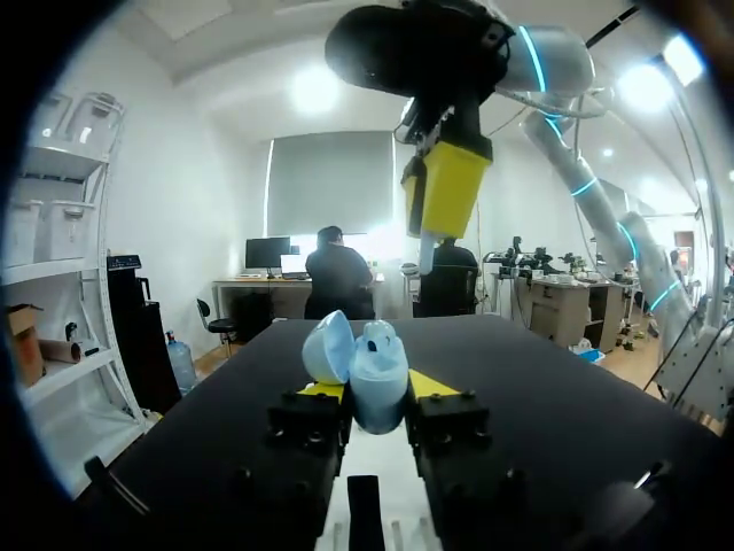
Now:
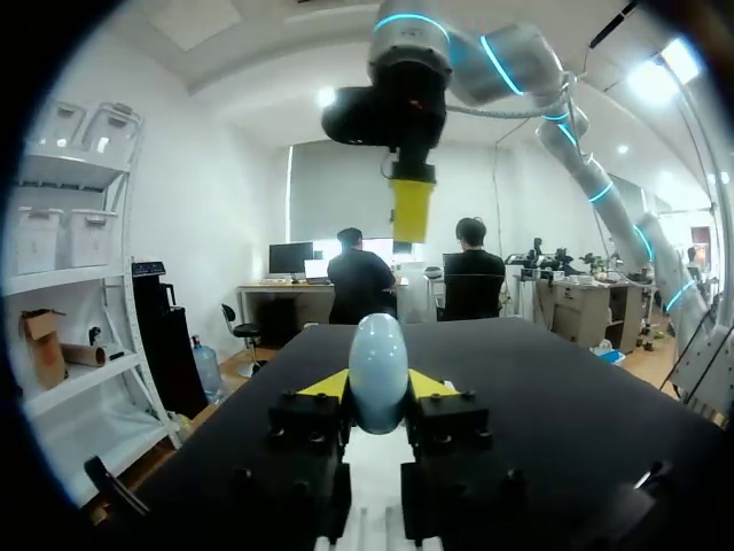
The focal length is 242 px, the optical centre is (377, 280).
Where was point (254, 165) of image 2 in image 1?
[233, 158]
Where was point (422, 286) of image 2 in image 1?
[399, 282]
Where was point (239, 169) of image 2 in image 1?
[218, 162]
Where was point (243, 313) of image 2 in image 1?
[218, 309]
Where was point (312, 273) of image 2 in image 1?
[288, 268]
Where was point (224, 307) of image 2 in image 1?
[199, 302]
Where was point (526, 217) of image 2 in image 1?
[506, 215]
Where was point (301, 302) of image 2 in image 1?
[276, 297]
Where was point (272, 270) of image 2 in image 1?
[248, 265]
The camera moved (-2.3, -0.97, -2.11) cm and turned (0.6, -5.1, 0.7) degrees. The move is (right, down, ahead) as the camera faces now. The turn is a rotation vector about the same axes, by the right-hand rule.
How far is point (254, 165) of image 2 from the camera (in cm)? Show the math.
Match in image 1: (233, 158)
Lens distortion: too large to triangulate
Depth by eye ≈ 233.3 cm
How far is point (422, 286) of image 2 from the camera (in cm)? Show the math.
Match in image 1: (399, 282)
Lens distortion: small
Without the rotation = (399, 282) rotated by (-0.6, 5.1, -0.7) degrees = (421, 284)
Shift in y = 284 - 286 = -2 px, too small to triangulate
Depth by eye ≈ 263.1 cm
